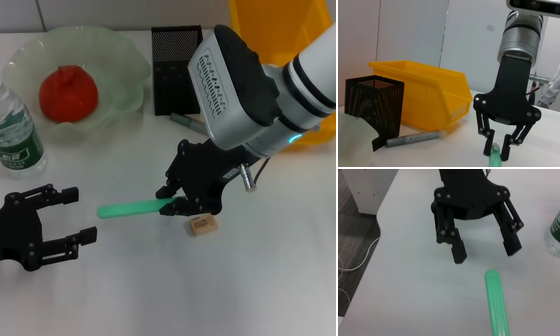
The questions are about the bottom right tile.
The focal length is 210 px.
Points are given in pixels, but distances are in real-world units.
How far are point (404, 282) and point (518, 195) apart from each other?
0.274m

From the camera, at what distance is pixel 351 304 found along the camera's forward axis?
0.876 ft

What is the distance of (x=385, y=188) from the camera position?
1175mm

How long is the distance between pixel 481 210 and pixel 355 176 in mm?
1138

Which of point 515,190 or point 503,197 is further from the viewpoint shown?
point 515,190

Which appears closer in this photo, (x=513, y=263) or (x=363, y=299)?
(x=363, y=299)

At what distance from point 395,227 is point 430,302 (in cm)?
14.6

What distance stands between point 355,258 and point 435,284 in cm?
109.1

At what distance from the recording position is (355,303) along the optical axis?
10.55 inches

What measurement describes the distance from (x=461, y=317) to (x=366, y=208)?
126.7 centimetres

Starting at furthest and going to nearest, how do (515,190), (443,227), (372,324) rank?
(515,190) → (372,324) → (443,227)

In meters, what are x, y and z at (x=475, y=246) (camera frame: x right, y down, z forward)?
(0.037, -0.009, 0.329)

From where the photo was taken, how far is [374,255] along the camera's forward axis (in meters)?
0.313

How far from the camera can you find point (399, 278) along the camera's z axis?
291 mm

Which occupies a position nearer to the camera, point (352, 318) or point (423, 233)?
point (352, 318)

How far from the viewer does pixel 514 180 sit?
0.437m

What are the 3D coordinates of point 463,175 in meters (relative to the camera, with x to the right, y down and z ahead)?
(0.012, -0.079, 0.216)

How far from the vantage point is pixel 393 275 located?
0.294 m

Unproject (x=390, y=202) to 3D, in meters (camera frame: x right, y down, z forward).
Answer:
(-0.111, -0.092, 0.386)

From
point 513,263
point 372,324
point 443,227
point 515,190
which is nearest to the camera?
point 443,227

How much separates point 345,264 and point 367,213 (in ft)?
1.224

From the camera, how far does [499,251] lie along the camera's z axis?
326mm

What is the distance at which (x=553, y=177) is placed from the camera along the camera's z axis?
449 mm
